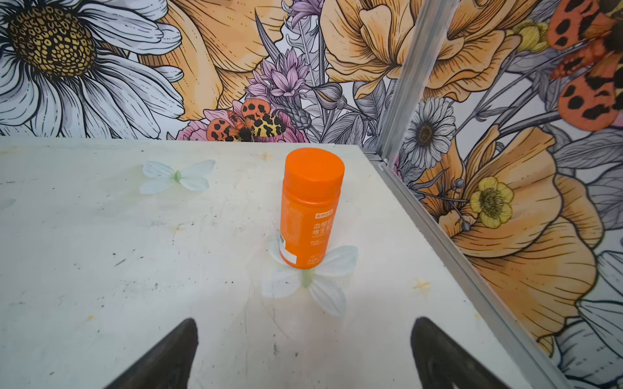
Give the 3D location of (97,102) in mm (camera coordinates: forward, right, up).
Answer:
(362, -344, 161)

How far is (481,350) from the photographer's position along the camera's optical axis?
0.19 metres

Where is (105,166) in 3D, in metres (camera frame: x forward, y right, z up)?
(0.325, -0.298, 0.055)

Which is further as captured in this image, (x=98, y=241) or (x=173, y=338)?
(x=98, y=241)

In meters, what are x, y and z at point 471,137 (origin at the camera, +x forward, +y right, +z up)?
(0.324, 0.247, 0.096)

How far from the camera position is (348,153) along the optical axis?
0.44m

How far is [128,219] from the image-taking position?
257 mm

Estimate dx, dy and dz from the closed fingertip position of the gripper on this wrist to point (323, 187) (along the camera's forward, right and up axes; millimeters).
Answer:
(77, 16, 64)

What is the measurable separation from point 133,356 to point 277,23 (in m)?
0.42

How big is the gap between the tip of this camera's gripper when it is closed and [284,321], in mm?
110

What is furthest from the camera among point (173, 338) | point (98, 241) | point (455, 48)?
point (455, 48)

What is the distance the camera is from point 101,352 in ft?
0.53

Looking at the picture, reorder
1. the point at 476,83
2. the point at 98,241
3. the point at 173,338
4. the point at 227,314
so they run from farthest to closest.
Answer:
the point at 476,83 → the point at 98,241 → the point at 227,314 → the point at 173,338

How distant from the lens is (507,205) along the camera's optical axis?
281 millimetres

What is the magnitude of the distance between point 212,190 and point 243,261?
128mm

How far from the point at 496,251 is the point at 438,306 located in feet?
0.49

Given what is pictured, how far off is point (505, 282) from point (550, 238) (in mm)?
74

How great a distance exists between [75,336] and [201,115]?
345 millimetres

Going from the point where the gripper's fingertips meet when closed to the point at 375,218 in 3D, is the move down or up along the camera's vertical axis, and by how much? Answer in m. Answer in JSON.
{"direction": "up", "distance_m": 0.033}

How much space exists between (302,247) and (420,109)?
37.4 cm

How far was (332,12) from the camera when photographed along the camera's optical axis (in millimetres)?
346

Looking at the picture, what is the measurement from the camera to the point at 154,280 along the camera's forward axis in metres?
0.21

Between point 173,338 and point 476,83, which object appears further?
point 476,83

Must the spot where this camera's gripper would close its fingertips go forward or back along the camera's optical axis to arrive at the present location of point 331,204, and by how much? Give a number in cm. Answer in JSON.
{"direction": "forward", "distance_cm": 9.2}

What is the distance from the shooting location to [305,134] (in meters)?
0.47

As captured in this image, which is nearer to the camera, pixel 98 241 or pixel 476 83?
pixel 98 241

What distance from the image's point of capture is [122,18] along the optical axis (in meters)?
0.31
